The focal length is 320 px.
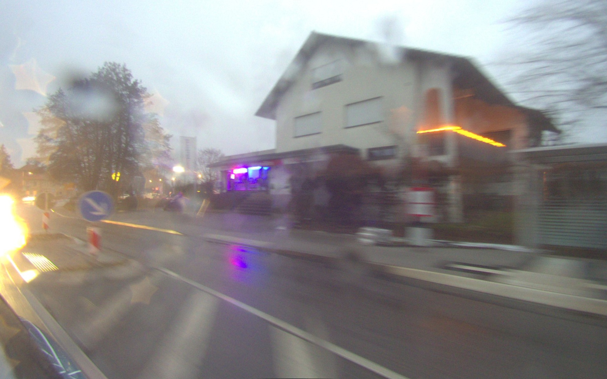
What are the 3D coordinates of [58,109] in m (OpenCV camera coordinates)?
(-30.59, -9.78, 40.08)

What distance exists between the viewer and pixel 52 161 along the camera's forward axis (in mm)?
36682

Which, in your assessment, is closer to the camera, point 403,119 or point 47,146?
point 403,119

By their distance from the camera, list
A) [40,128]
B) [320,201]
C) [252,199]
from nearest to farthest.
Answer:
[320,201] < [252,199] < [40,128]

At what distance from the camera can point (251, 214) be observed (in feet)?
66.2

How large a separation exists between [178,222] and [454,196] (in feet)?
46.8

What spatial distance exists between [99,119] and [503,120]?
41.8 meters

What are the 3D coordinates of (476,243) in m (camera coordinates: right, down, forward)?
(5.52, 1.66, 9.82)

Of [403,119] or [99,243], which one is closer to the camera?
[99,243]

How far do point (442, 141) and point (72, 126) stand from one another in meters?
44.5

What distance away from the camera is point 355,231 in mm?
12469

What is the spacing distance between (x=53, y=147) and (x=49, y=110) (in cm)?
510

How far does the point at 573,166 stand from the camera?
8.18 meters

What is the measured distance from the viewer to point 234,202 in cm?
2253

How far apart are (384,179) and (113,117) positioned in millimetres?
32508

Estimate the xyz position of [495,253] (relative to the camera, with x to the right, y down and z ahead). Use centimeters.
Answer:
(501, 160, 805)

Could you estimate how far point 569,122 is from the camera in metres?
12.4

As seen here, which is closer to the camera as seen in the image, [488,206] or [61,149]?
[488,206]

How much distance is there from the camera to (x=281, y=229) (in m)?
14.0

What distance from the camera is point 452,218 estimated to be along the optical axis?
10981mm

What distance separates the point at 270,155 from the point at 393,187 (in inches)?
462

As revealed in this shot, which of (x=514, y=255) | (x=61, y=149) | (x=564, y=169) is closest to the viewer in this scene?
(x=514, y=255)

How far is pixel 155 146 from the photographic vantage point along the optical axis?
42.4 meters
